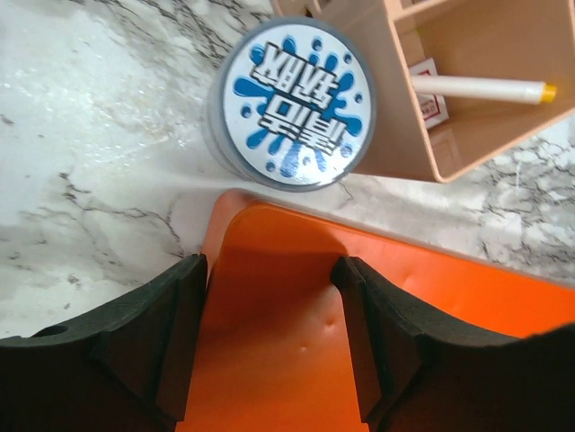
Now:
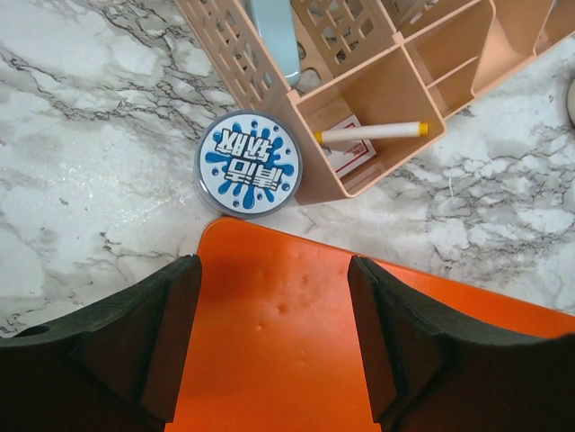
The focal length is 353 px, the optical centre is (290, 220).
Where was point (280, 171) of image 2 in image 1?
[342, 126]
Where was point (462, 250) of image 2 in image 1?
[512, 251]
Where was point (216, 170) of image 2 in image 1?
[247, 109]
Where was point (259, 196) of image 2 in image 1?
[305, 160]
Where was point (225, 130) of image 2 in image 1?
[271, 47]
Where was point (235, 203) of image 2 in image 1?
[270, 166]
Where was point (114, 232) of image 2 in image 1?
[81, 175]
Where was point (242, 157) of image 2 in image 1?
[290, 94]
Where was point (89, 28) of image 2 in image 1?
out of view
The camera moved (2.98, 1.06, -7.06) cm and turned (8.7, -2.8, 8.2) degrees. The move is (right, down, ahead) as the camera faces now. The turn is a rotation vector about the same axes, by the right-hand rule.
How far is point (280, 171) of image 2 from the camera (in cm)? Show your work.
In image 1: (342, 126)
Lens distortion: small
Without the rotation = (342, 126) rotated by (-8.7, 2.8, -8.2) degrees = (348, 173)
Shift in x = 348 - 280 = 68 px
Pixels from centre = 348 - 290 = 58 px
Depth = (focal length * move right - pixels from centre * move ahead) / shift = (353 * 2.98 - 58 * (-7.06)) / 68 = (1051.94 - (-409.48)) / 68 = 1461.42 / 68 = 21.5 cm
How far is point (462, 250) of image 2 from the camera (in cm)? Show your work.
In image 1: (512, 251)
Lens distortion: small
Without the rotation = (512, 251) rotated by (-8.7, 2.8, -8.2) degrees = (548, 273)
Shift in x = 548 - 462 = 86 px
Pixels from centre = 548 - 290 = 258 px
Depth = (focal length * move right - pixels from centre * move ahead) / shift = (353 * 2.98 - 258 * (-7.06)) / 86 = (1051.94 - (-1821.48)) / 86 = 2873.42 / 86 = 33.4 cm
